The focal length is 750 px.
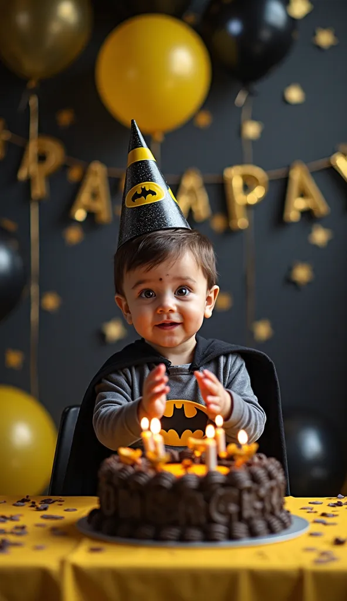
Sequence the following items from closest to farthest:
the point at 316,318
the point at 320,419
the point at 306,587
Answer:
the point at 306,587, the point at 320,419, the point at 316,318

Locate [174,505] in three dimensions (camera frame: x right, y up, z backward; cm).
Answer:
(0, -28, -101)

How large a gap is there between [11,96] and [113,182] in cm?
64

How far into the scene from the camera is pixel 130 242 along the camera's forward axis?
64.6 inches

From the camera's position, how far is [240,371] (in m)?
1.67

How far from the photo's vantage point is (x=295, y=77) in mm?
3516

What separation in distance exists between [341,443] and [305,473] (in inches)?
11.0

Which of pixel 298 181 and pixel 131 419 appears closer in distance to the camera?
pixel 131 419

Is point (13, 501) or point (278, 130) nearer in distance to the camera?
point (13, 501)

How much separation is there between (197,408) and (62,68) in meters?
2.09

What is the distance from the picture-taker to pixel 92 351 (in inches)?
137

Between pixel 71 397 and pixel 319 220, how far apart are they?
4.64ft

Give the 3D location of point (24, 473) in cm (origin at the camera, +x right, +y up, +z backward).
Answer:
(-56, -64, -279)

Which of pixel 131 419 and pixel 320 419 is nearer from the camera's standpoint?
pixel 131 419

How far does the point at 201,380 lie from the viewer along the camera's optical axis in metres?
1.25

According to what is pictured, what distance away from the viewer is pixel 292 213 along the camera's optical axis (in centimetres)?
342

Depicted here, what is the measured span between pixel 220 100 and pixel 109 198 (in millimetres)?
697

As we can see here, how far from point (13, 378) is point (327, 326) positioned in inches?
58.6

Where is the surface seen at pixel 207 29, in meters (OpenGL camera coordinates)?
(0.15, 1.17, -3.23)

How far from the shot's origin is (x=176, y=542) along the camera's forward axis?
0.99 m

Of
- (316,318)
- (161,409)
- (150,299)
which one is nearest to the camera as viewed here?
(161,409)

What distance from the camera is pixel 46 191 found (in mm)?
3516

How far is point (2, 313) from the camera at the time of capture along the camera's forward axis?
2984mm
